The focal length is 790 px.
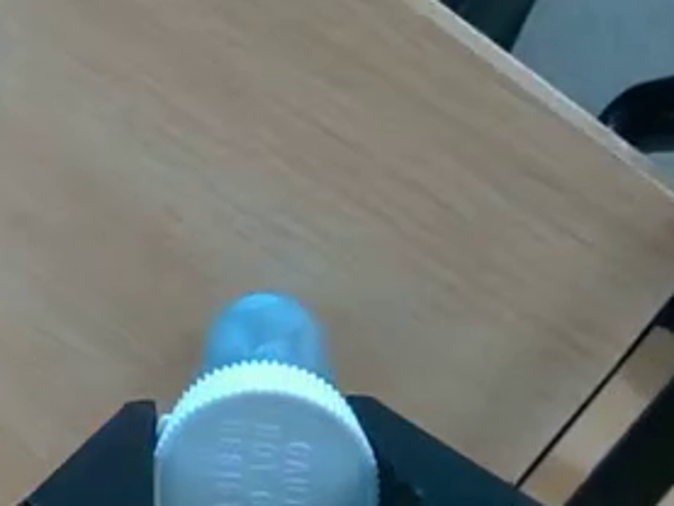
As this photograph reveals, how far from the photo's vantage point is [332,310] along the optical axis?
0.516ft

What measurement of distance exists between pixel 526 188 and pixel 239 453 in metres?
0.094

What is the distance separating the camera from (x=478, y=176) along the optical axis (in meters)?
0.158

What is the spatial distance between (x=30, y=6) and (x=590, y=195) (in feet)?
0.376

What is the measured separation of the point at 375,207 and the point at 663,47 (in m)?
1.121

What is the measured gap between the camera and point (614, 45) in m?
1.154

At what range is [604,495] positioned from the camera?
13.0 cm

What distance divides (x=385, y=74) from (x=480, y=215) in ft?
0.106

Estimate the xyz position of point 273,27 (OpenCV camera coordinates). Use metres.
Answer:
(-0.013, -0.044, 0.157)

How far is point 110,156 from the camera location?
0.509 feet

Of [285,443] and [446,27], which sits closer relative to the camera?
[285,443]

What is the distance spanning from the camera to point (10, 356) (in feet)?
0.508

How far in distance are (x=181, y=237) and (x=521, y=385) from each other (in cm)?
7.3

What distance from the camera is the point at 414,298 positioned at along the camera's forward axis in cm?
15.8

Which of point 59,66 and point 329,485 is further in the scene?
point 59,66

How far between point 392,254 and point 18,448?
0.086m

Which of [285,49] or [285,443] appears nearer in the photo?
[285,443]

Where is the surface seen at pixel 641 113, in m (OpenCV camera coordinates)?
(0.127, -0.059, 0.373)

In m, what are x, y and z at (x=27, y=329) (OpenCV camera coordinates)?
(-0.064, 0.016, 0.155)

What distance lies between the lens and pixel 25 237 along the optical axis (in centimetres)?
15.4

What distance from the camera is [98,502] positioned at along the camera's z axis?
7.0 centimetres
